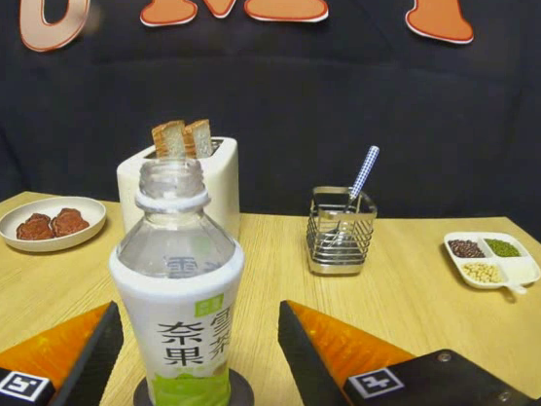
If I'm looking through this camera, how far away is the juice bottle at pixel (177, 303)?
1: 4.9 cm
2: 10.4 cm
2
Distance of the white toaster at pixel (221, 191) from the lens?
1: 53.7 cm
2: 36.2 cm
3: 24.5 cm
2
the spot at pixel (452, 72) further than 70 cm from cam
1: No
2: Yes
1
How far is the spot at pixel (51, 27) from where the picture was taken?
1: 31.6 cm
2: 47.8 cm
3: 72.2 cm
2
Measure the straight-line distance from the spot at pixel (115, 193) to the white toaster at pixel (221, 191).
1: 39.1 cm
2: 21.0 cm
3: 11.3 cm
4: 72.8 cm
1
